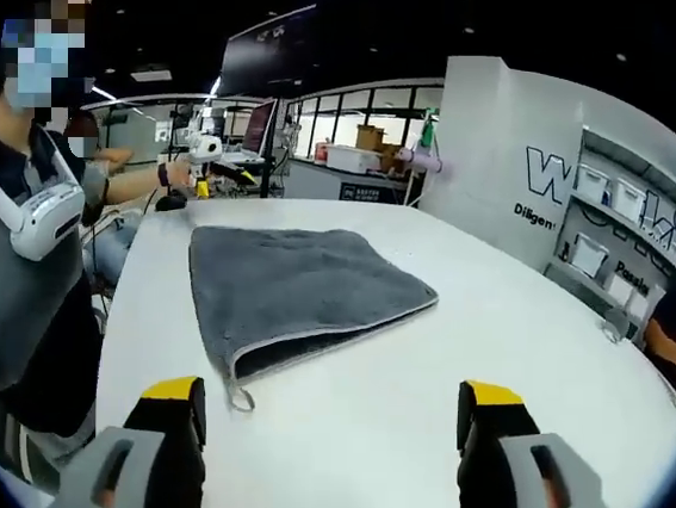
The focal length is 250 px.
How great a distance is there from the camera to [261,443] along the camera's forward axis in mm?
155

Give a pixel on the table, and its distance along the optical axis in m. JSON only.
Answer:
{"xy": [521, 351], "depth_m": 0.317}

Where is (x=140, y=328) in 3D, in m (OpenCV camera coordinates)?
(-0.237, 0.087, 0.222)

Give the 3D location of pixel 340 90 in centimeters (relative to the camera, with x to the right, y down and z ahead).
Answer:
(7.0, -362.4, 467.7)

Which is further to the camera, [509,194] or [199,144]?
[509,194]

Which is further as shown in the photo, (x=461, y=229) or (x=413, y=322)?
(x=461, y=229)

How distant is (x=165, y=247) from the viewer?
1.346 feet

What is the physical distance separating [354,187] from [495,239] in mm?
1599

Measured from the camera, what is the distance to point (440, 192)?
269.4cm

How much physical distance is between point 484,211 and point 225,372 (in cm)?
278.8

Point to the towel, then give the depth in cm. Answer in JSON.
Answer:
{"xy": [295, 279], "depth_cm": 36.2}

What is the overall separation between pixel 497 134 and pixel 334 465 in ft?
9.691

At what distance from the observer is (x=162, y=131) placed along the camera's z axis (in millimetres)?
4797

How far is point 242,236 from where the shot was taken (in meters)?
0.444

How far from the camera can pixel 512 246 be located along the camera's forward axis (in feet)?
7.119

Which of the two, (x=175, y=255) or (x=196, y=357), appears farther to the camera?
(x=175, y=255)

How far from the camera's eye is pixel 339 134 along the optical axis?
5.051 meters

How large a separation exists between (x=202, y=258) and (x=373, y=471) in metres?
0.362

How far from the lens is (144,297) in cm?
27.1
